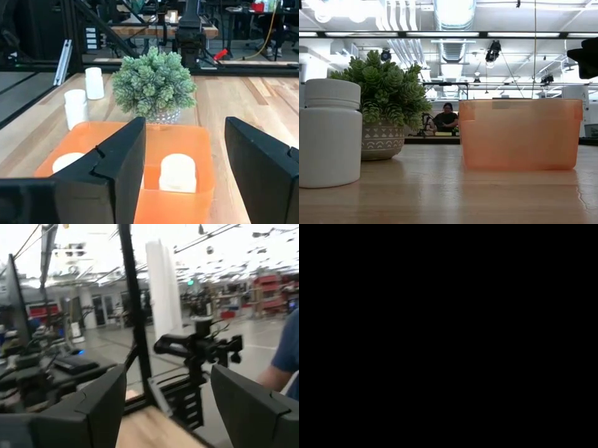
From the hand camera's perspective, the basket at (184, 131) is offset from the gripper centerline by 11.9 cm down.
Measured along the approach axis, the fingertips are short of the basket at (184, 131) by 20.3 cm.
